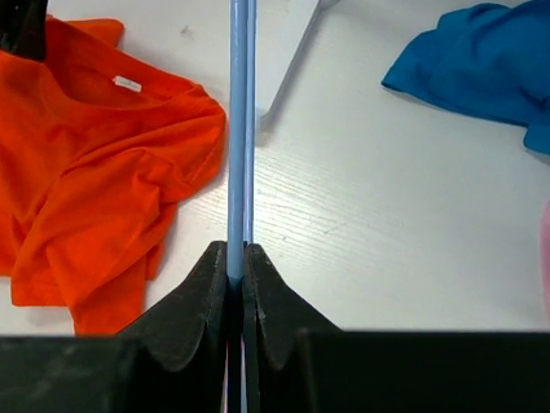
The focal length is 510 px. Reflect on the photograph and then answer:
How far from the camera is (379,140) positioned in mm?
467

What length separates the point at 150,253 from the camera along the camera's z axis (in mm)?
447

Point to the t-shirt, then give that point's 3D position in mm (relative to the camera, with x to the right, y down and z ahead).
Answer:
[47, 170], at (-222, -35, 479)

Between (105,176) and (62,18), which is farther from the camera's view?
(62,18)

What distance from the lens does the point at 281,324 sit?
0.282 feet

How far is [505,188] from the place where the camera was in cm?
43.6

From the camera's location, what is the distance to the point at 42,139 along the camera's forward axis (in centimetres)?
49.4

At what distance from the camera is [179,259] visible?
453mm

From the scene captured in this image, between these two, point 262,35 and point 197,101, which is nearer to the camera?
point 197,101

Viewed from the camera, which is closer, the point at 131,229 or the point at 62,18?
the point at 131,229

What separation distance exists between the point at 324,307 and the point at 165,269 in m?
0.143

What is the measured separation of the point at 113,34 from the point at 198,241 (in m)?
0.266

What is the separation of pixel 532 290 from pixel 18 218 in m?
0.435

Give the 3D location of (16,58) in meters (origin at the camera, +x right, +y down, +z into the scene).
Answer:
(-0.276, -0.157, 0.515)

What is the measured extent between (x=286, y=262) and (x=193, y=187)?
0.110m

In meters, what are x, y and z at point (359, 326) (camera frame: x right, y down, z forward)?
(0.065, 0.094, 0.413)

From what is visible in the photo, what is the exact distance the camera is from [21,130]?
49.9cm

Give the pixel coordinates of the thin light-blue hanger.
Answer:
[240, 67]

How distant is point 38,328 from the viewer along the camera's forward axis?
44.3cm
